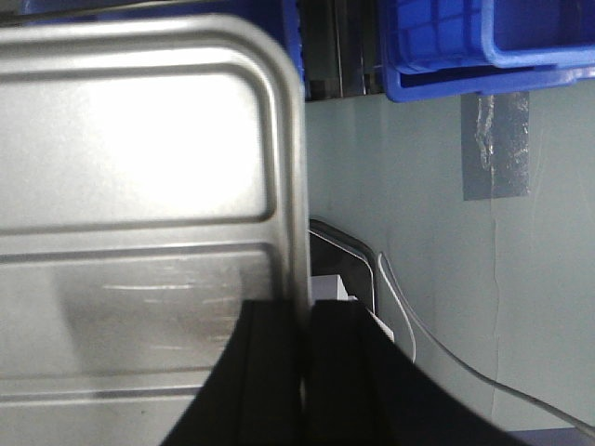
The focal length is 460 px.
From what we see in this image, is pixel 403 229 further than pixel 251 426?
Yes

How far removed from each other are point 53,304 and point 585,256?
1.173 m

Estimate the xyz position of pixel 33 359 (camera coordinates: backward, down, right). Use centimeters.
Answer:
(-13.9, 4.6, -7.9)

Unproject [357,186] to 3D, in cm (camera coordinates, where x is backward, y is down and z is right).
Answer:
(-95.7, -4.4, 12.5)

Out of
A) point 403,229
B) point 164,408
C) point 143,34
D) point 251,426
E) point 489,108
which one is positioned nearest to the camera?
point 251,426

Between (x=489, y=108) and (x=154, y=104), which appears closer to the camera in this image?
(x=154, y=104)

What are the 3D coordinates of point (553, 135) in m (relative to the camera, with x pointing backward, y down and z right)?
(-1.004, -0.157, 0.555)

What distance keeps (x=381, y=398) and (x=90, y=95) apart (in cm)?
9.7

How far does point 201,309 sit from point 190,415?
0.058 metres

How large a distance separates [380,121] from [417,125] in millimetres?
96

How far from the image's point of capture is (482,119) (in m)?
1.205

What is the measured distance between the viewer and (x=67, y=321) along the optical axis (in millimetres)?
134

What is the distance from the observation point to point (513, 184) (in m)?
0.994

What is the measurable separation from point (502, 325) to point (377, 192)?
0.410 meters

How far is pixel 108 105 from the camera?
11.6 centimetres

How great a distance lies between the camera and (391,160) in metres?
0.954

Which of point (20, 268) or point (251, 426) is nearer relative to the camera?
point (251, 426)

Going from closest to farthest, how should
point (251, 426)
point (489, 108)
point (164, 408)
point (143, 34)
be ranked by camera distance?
point (251, 426) < point (143, 34) < point (164, 408) < point (489, 108)

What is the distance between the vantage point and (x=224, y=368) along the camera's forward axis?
88 mm

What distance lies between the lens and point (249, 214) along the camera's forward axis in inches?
4.83

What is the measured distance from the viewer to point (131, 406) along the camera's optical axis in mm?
144

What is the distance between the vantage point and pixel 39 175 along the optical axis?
119 millimetres

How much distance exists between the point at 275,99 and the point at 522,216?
93.9 centimetres
